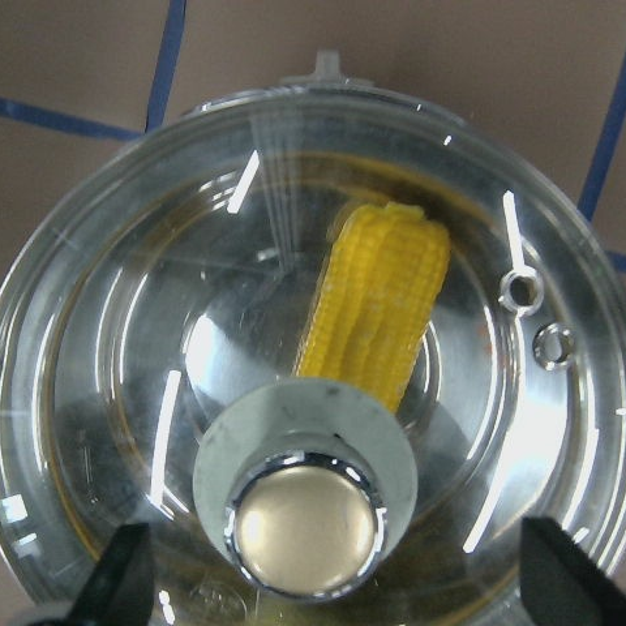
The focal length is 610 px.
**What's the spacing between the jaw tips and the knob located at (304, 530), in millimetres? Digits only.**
7

